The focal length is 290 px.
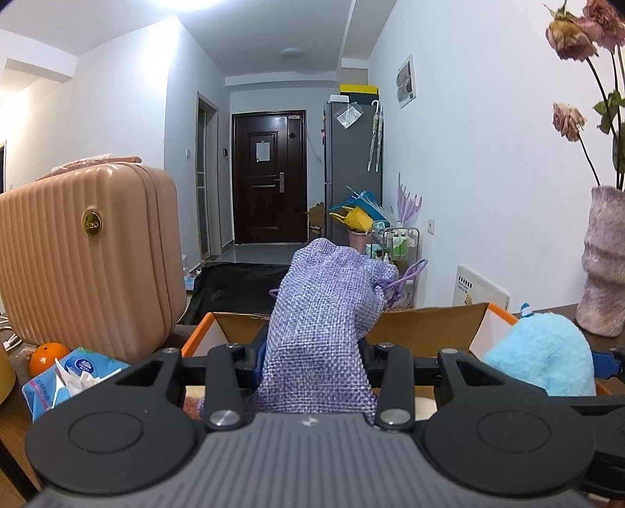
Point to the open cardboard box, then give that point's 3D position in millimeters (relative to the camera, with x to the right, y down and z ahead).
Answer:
[425,324], at (127, 70, 303)

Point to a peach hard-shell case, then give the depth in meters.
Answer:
(86, 249), 0.237 meters

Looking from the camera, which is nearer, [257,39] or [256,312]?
[256,312]

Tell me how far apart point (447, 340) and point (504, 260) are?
0.830m

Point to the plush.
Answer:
[543, 351]

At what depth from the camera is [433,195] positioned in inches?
61.87

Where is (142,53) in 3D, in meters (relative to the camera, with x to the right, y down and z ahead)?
(-1.599, -1.970, 1.896)

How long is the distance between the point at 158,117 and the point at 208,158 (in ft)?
4.663

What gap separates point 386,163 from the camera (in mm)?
2541

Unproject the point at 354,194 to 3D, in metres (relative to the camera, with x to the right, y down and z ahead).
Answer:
(0.389, -0.611, 2.604)

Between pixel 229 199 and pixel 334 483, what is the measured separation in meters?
4.540

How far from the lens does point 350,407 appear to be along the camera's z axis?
94 millimetres

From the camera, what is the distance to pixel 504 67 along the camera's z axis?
716 mm

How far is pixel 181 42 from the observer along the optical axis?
2.087 m

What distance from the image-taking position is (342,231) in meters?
2.777

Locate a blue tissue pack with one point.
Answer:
(67, 379)

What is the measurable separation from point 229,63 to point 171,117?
1.707 metres

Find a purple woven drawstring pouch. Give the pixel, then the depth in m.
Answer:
(324, 312), 0.121 m

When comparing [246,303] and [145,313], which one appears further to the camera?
[246,303]

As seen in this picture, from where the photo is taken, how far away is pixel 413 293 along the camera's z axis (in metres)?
1.928

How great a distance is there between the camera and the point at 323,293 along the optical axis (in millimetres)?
133
